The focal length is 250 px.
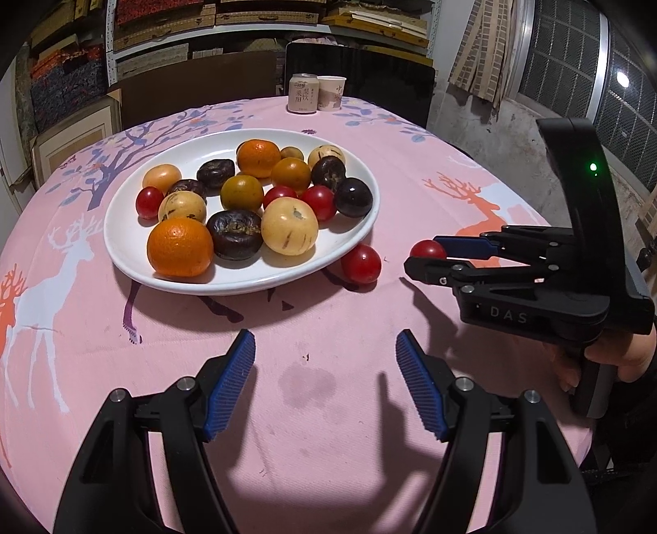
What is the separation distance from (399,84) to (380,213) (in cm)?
149.7

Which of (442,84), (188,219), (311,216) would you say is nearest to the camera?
(188,219)

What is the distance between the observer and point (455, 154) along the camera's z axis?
0.39m

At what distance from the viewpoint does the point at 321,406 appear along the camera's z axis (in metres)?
0.13

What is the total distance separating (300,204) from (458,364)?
0.519 ft

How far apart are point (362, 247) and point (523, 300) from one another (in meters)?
0.11

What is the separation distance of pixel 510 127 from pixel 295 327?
1593mm

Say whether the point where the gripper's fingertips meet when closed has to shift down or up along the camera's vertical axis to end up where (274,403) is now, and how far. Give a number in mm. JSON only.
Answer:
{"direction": "down", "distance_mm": 38}

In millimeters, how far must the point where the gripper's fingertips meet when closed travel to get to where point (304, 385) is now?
32

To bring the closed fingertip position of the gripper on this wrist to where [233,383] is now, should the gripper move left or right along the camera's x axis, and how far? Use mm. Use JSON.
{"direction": "left", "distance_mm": 35}

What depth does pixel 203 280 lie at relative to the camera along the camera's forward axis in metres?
0.16

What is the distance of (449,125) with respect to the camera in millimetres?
1359

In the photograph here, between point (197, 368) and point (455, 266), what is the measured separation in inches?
6.66

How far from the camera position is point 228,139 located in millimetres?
276

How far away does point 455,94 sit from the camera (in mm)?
1199

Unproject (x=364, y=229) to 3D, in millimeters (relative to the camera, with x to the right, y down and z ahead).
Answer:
(28, -28, 170)

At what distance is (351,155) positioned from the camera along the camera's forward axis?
0.25m

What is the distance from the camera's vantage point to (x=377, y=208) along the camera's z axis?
0.629ft

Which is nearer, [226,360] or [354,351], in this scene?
[226,360]

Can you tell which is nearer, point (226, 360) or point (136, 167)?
point (226, 360)

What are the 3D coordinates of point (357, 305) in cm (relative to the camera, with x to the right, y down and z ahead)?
(2.2, 2.4, 17.3)

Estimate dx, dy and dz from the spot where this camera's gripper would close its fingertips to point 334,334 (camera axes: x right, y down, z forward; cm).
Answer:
(0.7, 0.6, 2.6)

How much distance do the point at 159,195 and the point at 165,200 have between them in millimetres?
42

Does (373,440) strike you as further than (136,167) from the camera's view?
No

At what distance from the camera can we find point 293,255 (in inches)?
6.78

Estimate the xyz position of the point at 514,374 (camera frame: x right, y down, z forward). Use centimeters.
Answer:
(14.5, 8.0, 14.0)

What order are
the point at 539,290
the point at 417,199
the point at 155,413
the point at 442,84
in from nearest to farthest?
1. the point at 155,413
2. the point at 539,290
3. the point at 417,199
4. the point at 442,84
